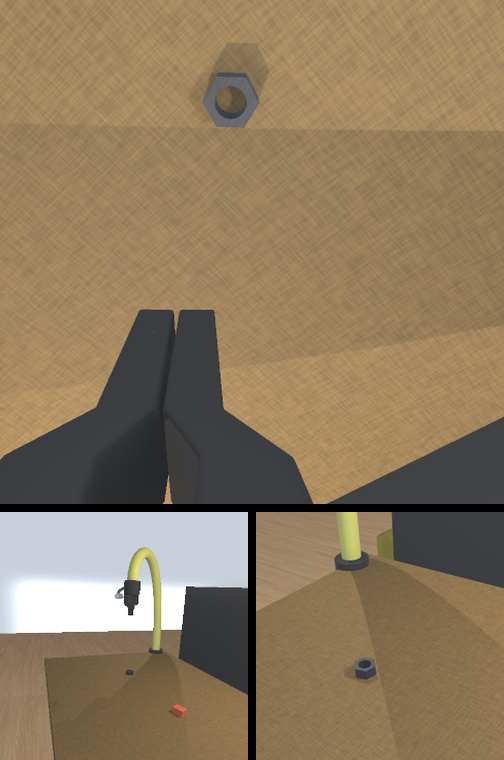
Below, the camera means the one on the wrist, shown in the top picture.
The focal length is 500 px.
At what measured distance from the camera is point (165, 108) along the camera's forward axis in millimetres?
343

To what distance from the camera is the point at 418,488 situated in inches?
24.64

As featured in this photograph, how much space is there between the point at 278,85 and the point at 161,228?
0.138m

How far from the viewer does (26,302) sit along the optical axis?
0.422 metres

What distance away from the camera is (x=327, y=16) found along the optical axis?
1.037 ft

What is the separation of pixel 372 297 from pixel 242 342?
11.8cm

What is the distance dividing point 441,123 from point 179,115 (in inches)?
7.07

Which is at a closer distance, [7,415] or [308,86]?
[308,86]

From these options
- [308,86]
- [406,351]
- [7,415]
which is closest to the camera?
[308,86]

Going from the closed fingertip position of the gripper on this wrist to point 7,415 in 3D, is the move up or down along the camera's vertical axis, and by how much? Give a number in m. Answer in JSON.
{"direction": "down", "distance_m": 0.143}

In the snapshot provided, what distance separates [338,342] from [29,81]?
316 millimetres

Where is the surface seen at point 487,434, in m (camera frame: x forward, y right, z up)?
(0.616, 0.284, -0.220)

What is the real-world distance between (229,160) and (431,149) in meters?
0.142

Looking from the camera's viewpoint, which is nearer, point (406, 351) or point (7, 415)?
point (406, 351)

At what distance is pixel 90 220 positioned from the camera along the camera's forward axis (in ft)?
1.262

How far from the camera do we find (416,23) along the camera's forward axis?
0.318 m

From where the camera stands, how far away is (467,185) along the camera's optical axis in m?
0.370

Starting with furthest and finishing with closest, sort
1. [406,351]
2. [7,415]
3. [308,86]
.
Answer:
[7,415] → [406,351] → [308,86]

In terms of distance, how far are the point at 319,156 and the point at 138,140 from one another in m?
0.130

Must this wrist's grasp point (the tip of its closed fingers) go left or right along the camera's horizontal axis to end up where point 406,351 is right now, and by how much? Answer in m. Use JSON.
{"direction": "right", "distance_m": 0.148}

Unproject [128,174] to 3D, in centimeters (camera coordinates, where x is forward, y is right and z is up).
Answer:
(36.7, -9.1, 5.7)

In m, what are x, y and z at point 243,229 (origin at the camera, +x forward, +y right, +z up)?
(0.388, -0.007, 0.017)

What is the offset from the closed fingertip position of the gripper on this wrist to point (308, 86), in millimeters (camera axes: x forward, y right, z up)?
(247, 50, 129)

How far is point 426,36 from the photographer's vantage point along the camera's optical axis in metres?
0.322

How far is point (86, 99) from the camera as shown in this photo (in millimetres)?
340
